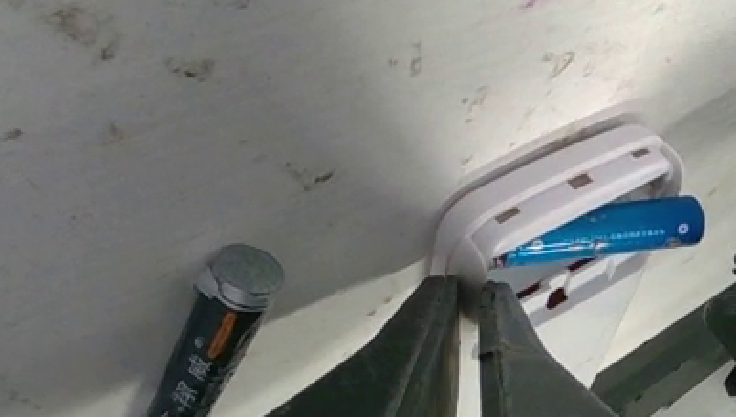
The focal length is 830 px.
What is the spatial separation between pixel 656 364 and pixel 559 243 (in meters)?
0.222

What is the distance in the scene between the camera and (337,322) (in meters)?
0.157

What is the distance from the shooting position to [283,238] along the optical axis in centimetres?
12.8

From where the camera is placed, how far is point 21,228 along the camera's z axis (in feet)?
0.324

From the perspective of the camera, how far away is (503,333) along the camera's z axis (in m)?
0.111

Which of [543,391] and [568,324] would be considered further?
[568,324]

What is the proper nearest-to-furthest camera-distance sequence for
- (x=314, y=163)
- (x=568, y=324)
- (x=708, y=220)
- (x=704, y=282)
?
(x=314, y=163), (x=568, y=324), (x=708, y=220), (x=704, y=282)

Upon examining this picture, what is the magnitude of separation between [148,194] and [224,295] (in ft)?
0.064

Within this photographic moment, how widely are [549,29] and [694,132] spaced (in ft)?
0.267

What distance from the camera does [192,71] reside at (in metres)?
0.095

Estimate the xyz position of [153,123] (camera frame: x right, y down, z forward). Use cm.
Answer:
(-2.3, -1.0, 9.8)

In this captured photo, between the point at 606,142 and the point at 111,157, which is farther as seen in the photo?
the point at 606,142

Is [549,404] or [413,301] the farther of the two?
[413,301]

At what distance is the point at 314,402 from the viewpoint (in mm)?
91

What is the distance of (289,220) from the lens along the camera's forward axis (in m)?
0.126

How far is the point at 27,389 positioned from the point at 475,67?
77 millimetres

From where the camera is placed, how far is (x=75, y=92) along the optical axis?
89 mm

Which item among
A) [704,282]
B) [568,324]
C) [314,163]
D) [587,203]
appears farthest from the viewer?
[704,282]

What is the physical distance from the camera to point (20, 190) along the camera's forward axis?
0.311 ft

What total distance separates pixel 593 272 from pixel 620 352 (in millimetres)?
138

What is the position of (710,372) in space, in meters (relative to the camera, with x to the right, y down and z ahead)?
(0.191, 0.092, 0.440)

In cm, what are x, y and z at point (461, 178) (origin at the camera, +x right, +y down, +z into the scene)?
(1.7, -0.5, 14.4)
